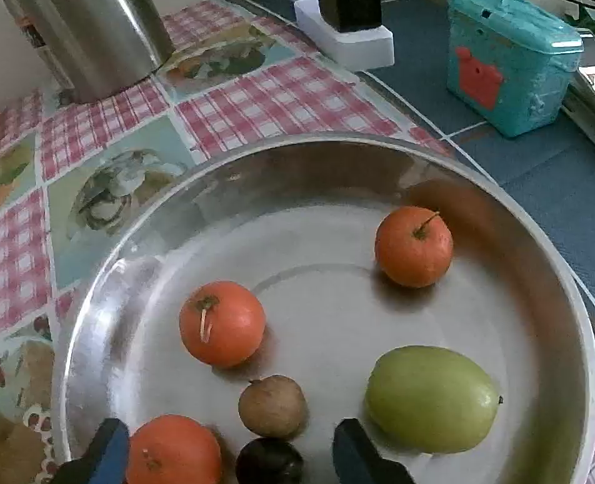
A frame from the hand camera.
Determine the distance from the steel plate at (355, 147) to the green fruit at (432, 399). Reply in plain English.
Answer:
Approximately 4.9 inches.
From where this photo was taken, how far away is the steel plate at (355, 147)? Reply in plain English.
Answer:
Roughly 7.5 inches from the viewpoint.
How much farther into the scene does the charger at (349, 15) lie than the green fruit at (432, 399)? Reply in plain English.
Answer:
Approximately 5.7 inches.
between the brown fruit at (273, 406) and the spot at (118, 138) which is further from camera
Reply in plain English.
Answer:
The spot at (118, 138) is further away.
How far is the dark fruit at (269, 471) from me, looking through this camera? Reply in plain English.
Answer:
Depth: 4.6 inches.
Determine whether the spot at (284, 242) is positioned farther from the camera than the spot at (392, 399).
Answer:
Yes.
